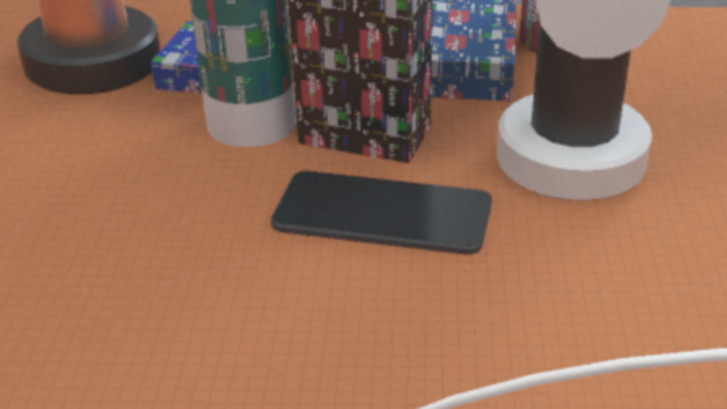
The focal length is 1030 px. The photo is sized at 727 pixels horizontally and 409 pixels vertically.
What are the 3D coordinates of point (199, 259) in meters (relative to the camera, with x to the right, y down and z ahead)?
(-0.116, 0.040, 0.744)

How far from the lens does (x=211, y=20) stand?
2.655ft

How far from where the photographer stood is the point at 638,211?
0.780 meters

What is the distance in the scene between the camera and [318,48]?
2.660 ft

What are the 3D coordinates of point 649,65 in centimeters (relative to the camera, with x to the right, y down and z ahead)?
(27.2, -13.2, 97.4)

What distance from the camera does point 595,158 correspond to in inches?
30.60

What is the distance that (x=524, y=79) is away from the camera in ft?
3.140

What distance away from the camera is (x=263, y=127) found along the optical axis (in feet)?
2.825

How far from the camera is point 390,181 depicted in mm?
806

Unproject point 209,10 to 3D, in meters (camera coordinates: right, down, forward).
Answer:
(-0.116, -0.147, 0.805)

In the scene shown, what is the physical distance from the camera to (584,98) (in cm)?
76.7

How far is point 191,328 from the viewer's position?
26.90 inches
